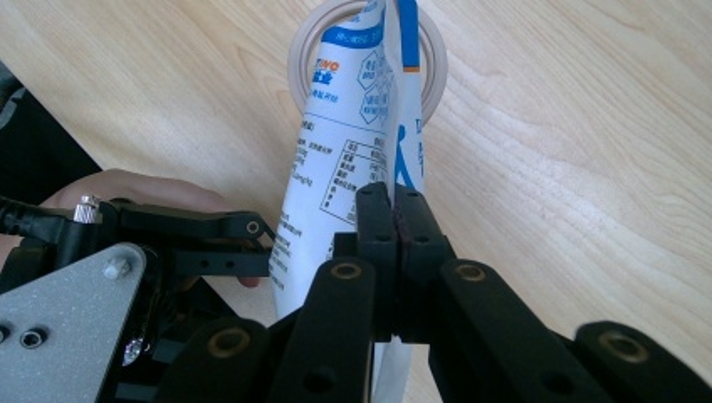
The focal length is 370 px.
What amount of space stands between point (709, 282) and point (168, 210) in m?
0.356

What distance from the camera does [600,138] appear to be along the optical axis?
267mm

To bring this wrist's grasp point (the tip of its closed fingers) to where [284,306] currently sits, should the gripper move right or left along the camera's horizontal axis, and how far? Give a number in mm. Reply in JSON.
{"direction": "left", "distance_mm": 37}

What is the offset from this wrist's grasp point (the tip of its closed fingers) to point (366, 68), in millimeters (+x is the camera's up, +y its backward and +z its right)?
(54, -17, -5)

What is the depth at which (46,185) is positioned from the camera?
293 millimetres

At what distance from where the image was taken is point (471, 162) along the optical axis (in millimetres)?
269

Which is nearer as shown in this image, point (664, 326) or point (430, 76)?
point (430, 76)

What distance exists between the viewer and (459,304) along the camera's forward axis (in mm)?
65

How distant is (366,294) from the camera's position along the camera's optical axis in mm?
66

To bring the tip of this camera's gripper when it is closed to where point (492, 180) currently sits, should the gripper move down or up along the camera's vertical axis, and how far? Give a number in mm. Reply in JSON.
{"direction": "up", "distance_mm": 22}

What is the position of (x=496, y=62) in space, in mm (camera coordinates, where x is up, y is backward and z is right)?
(103, -270, 105)

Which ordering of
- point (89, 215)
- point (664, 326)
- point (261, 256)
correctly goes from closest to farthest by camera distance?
point (89, 215)
point (261, 256)
point (664, 326)

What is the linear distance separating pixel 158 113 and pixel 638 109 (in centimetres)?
35.9

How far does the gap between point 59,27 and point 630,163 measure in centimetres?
44.5

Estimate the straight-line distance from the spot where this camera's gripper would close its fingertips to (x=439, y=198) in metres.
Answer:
0.166

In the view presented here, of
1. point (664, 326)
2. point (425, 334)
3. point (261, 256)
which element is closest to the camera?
point (425, 334)

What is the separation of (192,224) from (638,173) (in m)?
0.300

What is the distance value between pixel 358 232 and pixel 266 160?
205mm

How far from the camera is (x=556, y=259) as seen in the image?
0.266m

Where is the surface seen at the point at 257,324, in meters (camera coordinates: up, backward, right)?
(-0.020, -0.060, -0.016)

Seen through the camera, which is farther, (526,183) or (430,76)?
(526,183)

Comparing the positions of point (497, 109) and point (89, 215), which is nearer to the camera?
point (89, 215)

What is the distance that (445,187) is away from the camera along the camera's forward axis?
269 millimetres

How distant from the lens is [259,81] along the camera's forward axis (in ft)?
0.904

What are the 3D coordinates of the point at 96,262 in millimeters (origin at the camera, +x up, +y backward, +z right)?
(-21, -122, -87)

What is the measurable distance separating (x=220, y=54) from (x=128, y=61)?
7.3cm

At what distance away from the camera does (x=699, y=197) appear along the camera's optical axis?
0.264 m
